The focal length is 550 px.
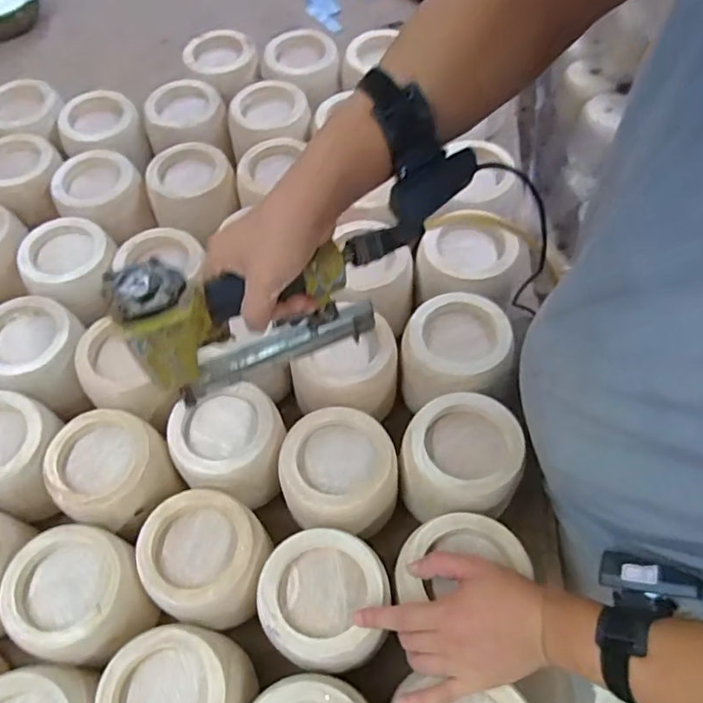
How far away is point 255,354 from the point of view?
0.521 m

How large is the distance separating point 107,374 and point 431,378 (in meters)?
0.382

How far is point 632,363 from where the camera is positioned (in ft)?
1.148

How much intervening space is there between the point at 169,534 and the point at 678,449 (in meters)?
0.461

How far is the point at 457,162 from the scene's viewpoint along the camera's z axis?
0.443m

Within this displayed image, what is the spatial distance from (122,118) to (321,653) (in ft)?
2.665

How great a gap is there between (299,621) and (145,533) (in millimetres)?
181

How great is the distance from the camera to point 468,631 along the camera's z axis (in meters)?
0.447

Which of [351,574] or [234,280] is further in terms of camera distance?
[351,574]

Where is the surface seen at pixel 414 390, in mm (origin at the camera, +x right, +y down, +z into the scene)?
(74, 52, 665)

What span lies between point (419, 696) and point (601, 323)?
338 millimetres

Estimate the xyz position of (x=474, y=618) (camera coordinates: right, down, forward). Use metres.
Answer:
(0.105, 0.233, 0.453)

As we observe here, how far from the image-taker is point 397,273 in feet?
2.292

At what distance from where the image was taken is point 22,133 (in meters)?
0.842

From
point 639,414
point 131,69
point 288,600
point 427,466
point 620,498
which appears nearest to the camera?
point 639,414

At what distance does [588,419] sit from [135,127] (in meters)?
0.776

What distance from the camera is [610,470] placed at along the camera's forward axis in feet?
1.294

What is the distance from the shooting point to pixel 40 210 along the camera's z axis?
0.829m

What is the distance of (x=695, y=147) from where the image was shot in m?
0.279

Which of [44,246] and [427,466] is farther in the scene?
[44,246]

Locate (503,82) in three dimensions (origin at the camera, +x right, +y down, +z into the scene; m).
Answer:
(0.108, -0.189, 0.429)

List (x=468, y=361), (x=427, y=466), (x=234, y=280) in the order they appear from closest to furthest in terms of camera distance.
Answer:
1. (x=234, y=280)
2. (x=427, y=466)
3. (x=468, y=361)

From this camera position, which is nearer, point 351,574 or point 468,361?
point 351,574
